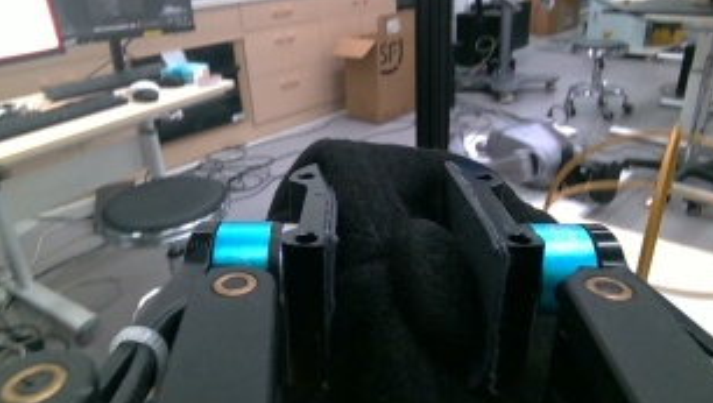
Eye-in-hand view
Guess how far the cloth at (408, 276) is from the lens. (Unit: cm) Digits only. 9.1
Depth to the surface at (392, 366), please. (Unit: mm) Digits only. 85
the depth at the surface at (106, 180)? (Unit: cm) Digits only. 181.7
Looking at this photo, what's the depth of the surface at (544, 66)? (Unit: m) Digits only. 4.043
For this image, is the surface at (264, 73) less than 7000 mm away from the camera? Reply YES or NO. YES
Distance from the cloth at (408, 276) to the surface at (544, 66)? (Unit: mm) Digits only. 4364
